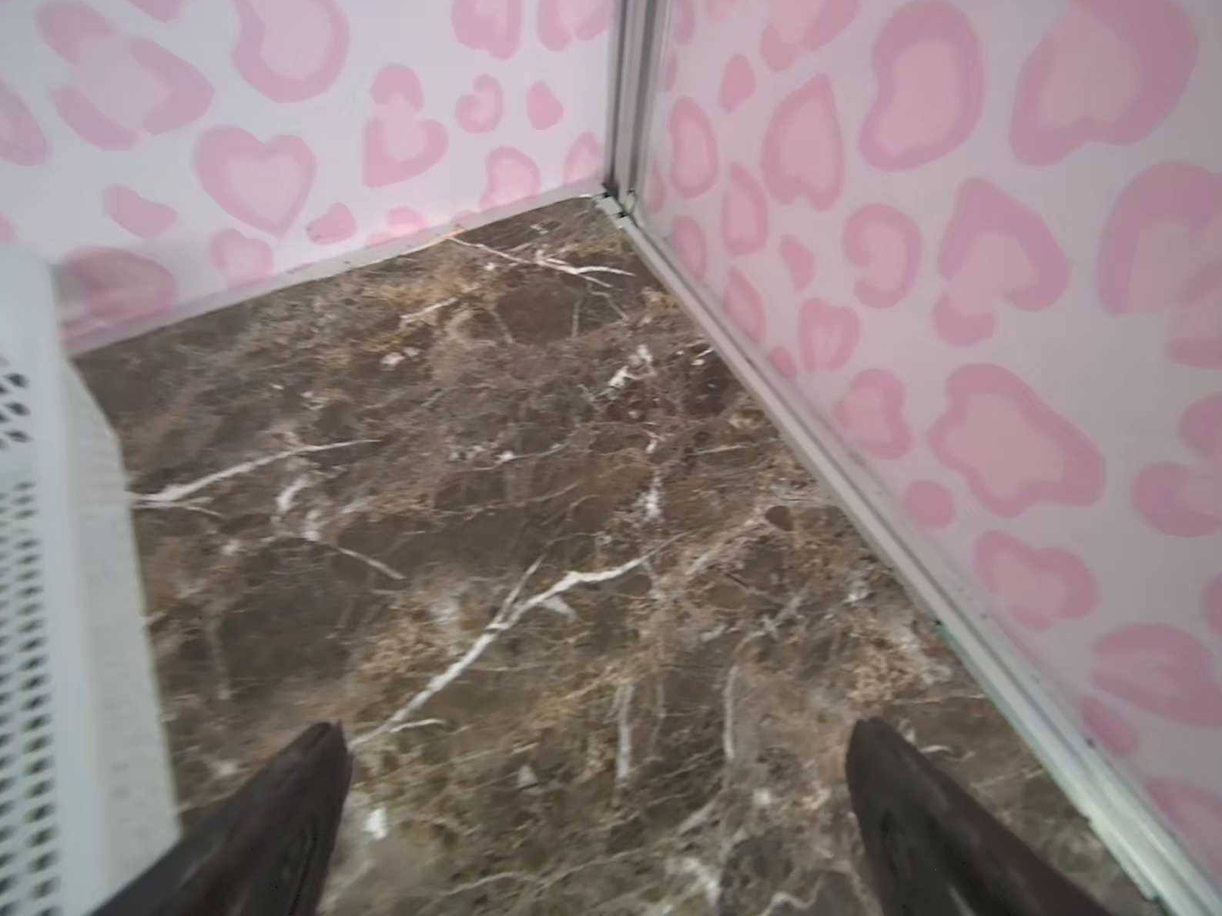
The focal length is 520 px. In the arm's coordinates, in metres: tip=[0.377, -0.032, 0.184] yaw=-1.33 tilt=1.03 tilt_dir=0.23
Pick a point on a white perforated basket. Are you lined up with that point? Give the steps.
White perforated basket: at (15, 779)
Spot straight below the gripper: (582, 783)
Gap right in the picture ≈ -0.258 m
Gap up in the picture ≈ 0.003 m
Picture right, in the arm's axes = (cos(yaw), sin(yaw)) = (cos(-1.33), sin(-1.33)) = (0.238, -0.971)
Picture up, in the arm's axes = (-sin(yaw), cos(yaw)) = (0.971, 0.238)
Move = gap right × picture right + gap up × picture up = -0.258 × (0.238, -0.971) + 0.003 × (0.971, 0.238) = (-0.058, 0.251) m
New position = tip + move = (0.377, -0.032) + (-0.058, 0.251) = (0.319, 0.219) m
Distance to move = √((-0.058)² + 0.251²) = 0.258 m
Lined up (within 0.02 m)? 0.258 ≥ 0.02, so no
